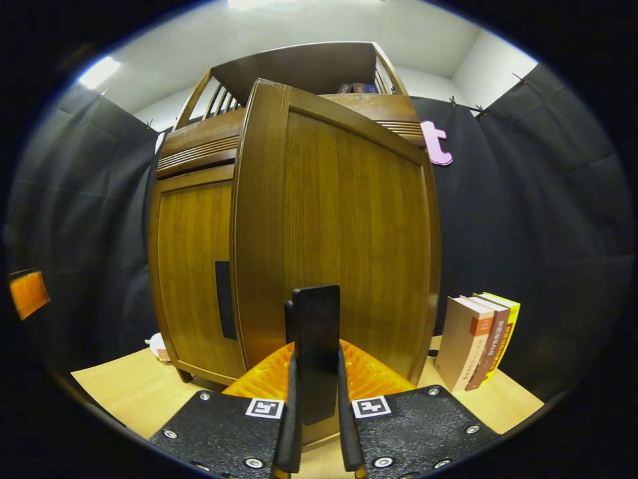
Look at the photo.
Give the 3D distance separating the spot at pixel column 203, row 106 and the spot at pixel column 325, row 114.
149.2 centimeters
Checking: how far is the spot at pixel column 391, row 267 from my camera right now?
23.6 centimeters
how much further is the spot at pixel column 203, row 106 than the spot at pixel column 423, row 202 from the cam
74.9 centimeters
For this image, is the camera closer to the spot at pixel column 319, row 303 or not, when compared with the spot at pixel column 214, row 231? (yes/no)
Yes
How much distance separates the camera from the spot at pixel column 154, row 161?
96.8 centimeters
How far away does the spot at pixel column 325, row 114 sit from the point where this was shot?
18.2 centimeters
